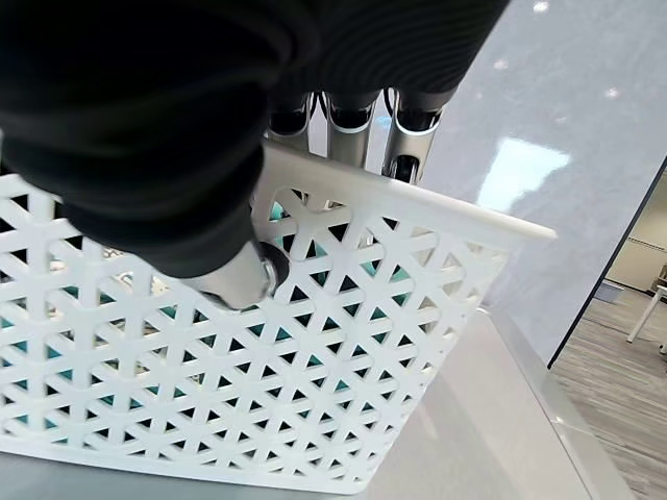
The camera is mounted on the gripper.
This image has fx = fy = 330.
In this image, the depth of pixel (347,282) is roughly 14.1 cm.
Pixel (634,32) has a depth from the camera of 42.7 cm.
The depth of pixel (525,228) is 13.0 cm.
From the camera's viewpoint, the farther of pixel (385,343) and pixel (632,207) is pixel (632,207).
